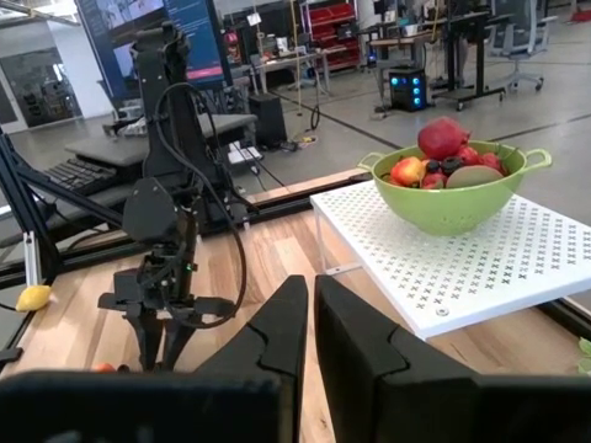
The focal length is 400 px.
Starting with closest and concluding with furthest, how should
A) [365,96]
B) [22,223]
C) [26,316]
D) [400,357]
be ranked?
[400,357] → [26,316] → [22,223] → [365,96]

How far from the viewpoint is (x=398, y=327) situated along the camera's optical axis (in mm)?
76

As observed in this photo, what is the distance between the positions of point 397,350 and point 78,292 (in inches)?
31.52

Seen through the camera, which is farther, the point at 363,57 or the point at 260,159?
the point at 363,57

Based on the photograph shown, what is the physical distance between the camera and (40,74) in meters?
4.305

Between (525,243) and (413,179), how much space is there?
0.125 m

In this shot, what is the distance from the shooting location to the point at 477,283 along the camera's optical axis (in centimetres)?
36.2

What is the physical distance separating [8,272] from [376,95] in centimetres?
507.1

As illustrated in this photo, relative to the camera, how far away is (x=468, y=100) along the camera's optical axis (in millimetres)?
4294

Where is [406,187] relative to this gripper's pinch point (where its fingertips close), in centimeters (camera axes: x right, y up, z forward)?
(11.1, 5.5, 31.9)

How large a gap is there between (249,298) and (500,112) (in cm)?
406.9

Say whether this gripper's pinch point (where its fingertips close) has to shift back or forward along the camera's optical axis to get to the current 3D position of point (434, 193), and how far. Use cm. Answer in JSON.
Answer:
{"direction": "forward", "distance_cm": 26.5}

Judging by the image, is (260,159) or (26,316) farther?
(260,159)

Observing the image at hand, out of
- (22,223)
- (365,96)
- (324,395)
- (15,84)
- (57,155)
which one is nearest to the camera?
(324,395)

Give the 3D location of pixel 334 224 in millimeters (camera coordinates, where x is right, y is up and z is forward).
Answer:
(48, -4, 510)

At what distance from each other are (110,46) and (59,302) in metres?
0.910

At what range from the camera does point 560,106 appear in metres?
3.833

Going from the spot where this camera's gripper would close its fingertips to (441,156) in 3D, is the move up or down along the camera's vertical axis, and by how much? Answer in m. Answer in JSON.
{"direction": "up", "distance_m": 0.090}

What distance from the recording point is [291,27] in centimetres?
465.4

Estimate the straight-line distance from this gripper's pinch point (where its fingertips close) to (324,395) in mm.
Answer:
381

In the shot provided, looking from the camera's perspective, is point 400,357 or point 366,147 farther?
point 366,147

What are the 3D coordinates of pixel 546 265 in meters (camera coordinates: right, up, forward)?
(0.224, -0.039, 0.369)

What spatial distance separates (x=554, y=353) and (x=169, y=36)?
25.91 inches

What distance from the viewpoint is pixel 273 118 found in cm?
395.2

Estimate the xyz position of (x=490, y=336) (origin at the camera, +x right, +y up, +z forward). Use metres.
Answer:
(0.232, -0.137, 0.488)

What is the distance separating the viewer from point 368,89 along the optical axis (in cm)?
547.4

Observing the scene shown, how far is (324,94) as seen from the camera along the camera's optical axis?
5494mm
